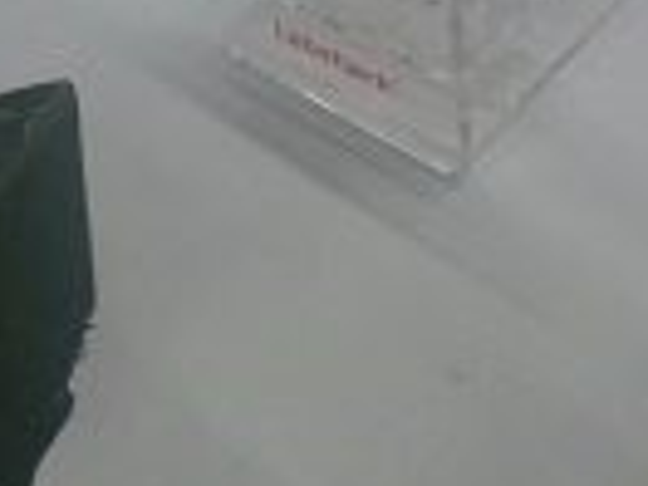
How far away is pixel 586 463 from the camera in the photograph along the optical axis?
202mm

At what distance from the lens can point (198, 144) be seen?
264 millimetres

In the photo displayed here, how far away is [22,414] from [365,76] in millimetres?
171

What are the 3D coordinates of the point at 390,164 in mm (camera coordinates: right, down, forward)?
(16, -19, 253)

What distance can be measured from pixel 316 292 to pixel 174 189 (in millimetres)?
47

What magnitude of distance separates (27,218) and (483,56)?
0.156 meters

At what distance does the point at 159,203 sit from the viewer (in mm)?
254

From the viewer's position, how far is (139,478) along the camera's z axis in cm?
21.3

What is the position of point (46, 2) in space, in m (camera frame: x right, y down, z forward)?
(-0.079, -0.069, 0.305)

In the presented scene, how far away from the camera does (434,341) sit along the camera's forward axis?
0.222m

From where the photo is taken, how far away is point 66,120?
0.095 metres

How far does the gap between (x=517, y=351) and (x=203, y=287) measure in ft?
0.229

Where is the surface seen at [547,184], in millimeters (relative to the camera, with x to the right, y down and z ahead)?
(51, -14, 242)

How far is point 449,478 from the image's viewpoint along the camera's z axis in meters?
0.204

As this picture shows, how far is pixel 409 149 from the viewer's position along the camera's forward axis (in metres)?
0.251

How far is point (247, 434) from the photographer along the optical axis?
0.215m

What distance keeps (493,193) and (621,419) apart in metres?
0.061
